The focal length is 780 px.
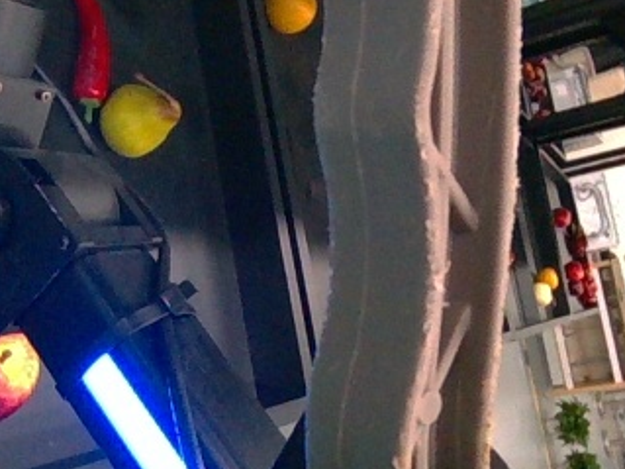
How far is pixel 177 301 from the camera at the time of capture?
0.332 metres

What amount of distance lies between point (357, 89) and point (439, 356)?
0.082 feet

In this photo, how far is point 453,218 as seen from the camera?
0.072 m

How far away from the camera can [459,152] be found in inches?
2.88

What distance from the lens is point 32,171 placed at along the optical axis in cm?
31.8

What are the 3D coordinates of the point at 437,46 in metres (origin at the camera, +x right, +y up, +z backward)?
(0.011, 0.017, -0.070)

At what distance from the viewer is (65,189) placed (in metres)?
0.343

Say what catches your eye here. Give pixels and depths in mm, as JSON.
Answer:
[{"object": "basket handle", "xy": [398, 281], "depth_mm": 68}]

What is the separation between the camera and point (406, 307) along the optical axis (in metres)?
0.067

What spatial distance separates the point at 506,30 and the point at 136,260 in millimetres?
286

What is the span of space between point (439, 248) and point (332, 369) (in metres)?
0.014

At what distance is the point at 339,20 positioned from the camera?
72mm

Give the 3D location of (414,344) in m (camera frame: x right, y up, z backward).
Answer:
(0.009, -0.009, -0.066)

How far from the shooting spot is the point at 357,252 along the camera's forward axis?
70 millimetres
